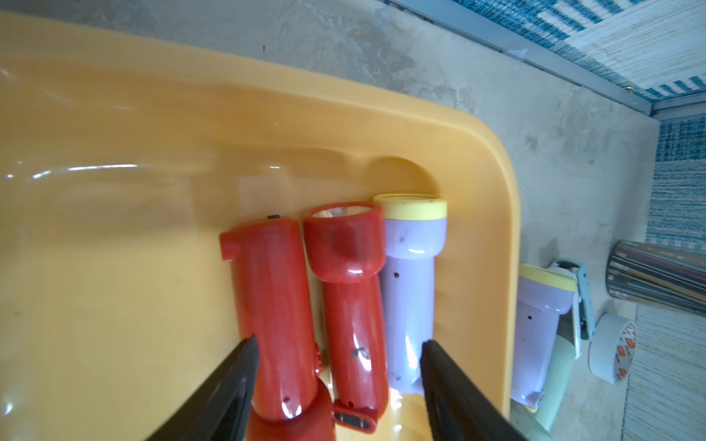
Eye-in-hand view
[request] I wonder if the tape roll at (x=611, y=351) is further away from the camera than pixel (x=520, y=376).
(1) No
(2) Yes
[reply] 2
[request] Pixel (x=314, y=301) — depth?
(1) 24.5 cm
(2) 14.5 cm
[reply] 2
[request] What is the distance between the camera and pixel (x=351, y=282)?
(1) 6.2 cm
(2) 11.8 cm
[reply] 2
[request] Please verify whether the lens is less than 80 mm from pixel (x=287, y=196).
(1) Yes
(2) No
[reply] 2
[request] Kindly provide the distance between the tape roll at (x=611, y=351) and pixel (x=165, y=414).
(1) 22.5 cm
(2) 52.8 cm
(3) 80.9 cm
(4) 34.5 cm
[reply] 2
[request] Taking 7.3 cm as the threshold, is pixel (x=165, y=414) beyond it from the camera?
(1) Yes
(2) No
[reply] 1
